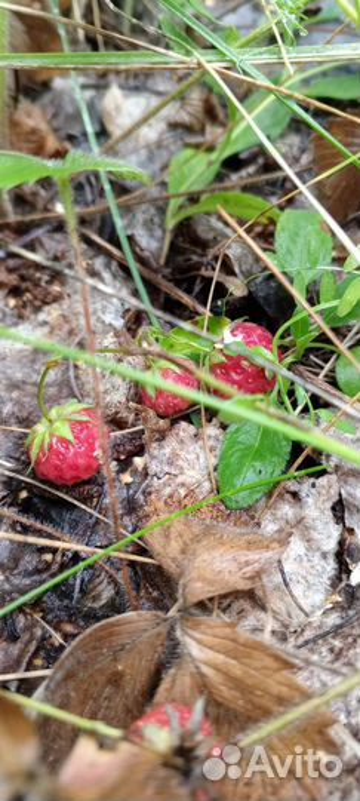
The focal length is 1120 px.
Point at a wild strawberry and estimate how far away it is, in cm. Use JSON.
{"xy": [169, 724], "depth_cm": 15.9}
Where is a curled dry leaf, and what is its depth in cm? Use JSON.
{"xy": [104, 677], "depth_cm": 17.6}
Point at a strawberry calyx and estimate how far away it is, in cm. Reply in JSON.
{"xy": [55, 426], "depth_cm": 20.2}
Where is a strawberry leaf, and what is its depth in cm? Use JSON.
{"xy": [251, 462], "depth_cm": 20.3}
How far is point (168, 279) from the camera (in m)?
0.250
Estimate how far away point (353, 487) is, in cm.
20.6
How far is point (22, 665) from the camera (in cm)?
18.7
